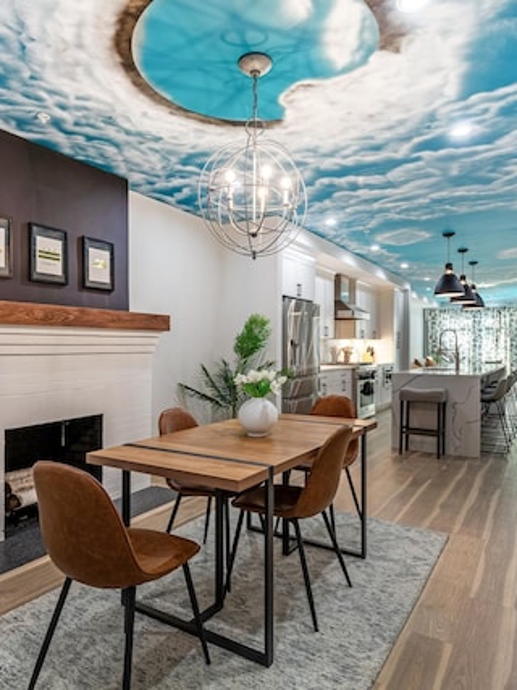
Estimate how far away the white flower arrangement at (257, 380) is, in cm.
259.2
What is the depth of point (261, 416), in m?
2.572
